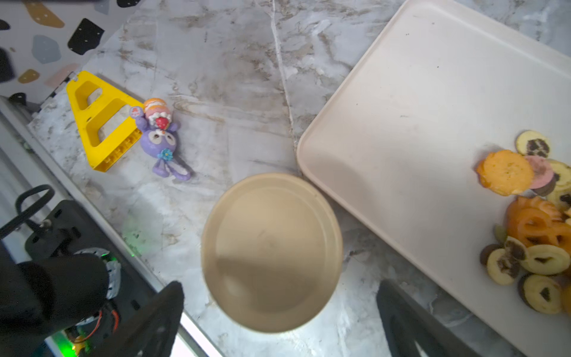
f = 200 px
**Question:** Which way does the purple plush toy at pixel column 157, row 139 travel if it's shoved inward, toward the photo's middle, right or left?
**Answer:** Right

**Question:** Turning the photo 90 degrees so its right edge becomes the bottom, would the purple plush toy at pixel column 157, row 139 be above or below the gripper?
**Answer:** Above

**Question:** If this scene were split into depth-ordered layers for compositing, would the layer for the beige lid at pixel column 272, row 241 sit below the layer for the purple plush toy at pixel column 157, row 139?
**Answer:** No

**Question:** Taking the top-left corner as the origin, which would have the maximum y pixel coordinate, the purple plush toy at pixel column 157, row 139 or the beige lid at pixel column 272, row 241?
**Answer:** The beige lid

